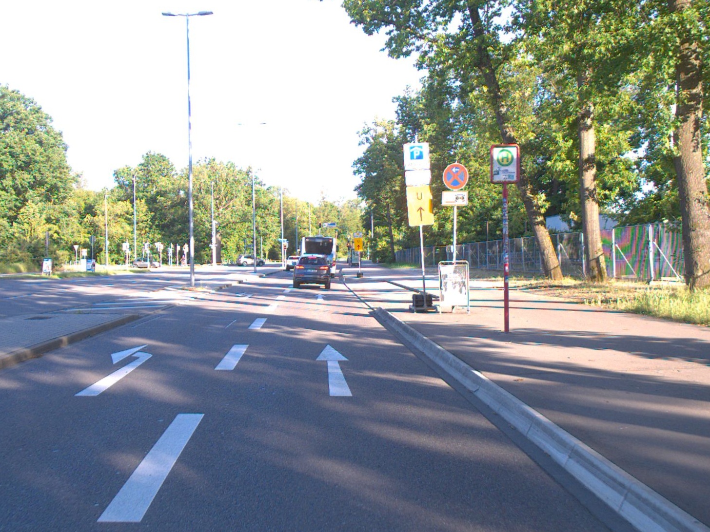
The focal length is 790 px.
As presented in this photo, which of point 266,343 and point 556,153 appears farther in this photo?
point 556,153

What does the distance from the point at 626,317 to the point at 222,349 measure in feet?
25.8

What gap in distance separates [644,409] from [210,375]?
508 centimetres

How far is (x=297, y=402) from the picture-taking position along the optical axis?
26.0ft

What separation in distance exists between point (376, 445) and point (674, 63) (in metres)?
14.1

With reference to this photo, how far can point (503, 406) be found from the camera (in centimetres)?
784

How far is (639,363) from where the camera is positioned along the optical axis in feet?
31.2

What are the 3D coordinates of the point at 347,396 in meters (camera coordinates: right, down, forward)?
(-0.08, 1.31, 8.33)

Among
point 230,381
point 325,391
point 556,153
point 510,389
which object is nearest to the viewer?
point 510,389

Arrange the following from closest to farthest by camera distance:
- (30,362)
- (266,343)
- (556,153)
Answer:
(30,362) → (266,343) → (556,153)

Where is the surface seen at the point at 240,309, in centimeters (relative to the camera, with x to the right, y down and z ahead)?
(-316, 114, 2159)

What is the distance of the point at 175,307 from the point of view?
22.2 meters

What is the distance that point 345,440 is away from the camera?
647 cm

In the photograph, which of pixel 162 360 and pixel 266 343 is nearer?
pixel 162 360

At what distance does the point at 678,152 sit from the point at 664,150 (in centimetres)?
36

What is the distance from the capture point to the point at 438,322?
15418mm

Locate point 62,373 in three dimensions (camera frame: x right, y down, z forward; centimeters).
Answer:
(-365, 128, 967)

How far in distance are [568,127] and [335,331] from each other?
47.4 feet

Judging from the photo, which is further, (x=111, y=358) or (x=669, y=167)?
(x=669, y=167)

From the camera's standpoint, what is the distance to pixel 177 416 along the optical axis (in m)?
7.18

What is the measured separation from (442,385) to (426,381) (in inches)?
9.8

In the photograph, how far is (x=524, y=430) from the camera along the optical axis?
6.87 meters

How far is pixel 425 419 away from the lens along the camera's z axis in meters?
7.31
